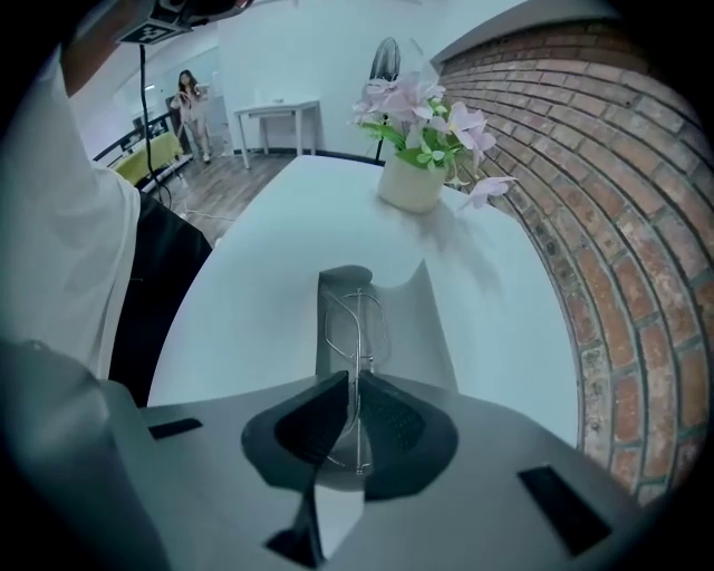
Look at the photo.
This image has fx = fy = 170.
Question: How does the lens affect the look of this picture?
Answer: Strong fisheye distortion with dark corners

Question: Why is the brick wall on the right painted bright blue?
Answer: It isn't bright blue; the bricks are mostly reddish-brown with grey mortar.

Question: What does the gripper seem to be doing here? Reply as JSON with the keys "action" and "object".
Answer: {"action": "gripping or handling at an open case", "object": "wire-frame glasses"}

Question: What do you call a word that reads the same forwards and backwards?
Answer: A palindrome

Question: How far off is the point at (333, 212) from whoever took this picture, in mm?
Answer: 218

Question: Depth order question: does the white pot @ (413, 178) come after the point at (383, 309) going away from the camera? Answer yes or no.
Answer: yes

